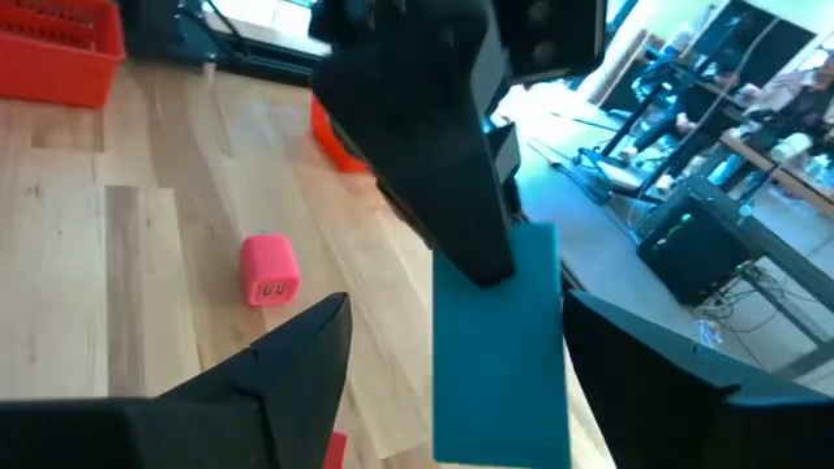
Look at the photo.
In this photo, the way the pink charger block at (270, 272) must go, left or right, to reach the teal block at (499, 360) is right.
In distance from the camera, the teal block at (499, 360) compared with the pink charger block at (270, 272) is closer.
